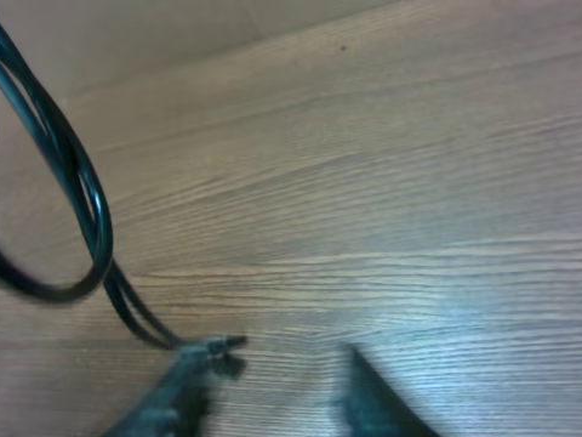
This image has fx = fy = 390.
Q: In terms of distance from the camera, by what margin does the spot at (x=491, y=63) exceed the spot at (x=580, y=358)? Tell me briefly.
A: Around 16 cm deeper.
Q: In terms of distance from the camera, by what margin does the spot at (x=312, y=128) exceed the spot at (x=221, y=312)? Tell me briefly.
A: Around 9 cm deeper.
